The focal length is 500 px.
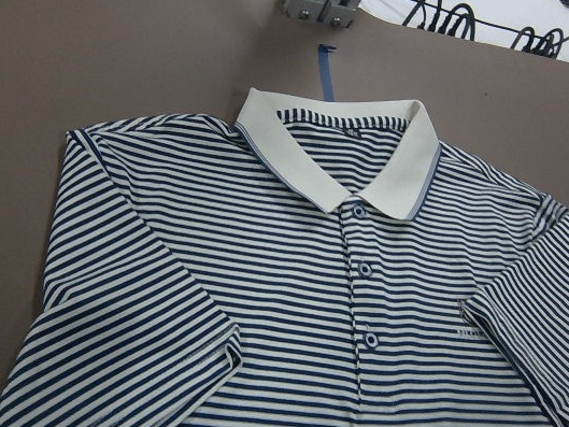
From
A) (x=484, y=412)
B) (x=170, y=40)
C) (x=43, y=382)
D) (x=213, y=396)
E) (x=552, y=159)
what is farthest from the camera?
(x=552, y=159)

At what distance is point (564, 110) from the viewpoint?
0.559 m

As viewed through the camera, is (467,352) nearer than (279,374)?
No

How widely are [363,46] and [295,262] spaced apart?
25.1 centimetres

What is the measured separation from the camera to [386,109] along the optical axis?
0.439 metres

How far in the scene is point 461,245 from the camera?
40.8 cm

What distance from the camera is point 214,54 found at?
16.50 inches

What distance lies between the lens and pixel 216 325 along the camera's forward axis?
0.307m

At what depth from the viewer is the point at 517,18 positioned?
0.819 metres

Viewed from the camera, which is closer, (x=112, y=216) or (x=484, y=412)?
(x=112, y=216)

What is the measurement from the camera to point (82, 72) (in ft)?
1.200

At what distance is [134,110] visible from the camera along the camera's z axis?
36.7 cm

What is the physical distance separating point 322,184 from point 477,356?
169mm

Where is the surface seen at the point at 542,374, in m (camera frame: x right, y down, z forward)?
(0.193, 0.121, 0.376)

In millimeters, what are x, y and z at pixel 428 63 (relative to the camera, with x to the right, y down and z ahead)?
(146, -151, 514)

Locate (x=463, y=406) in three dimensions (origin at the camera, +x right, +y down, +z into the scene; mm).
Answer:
(122, 131, 342)

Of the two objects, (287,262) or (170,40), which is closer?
(287,262)

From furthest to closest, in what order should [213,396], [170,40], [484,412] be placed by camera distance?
[170,40], [484,412], [213,396]

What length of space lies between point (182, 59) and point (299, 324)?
0.230 metres

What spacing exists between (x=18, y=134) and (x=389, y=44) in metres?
0.353

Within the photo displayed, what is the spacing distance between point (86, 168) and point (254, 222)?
117 mm

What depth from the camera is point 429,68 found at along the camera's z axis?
1.675 feet

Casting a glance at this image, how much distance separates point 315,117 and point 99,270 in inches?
8.14
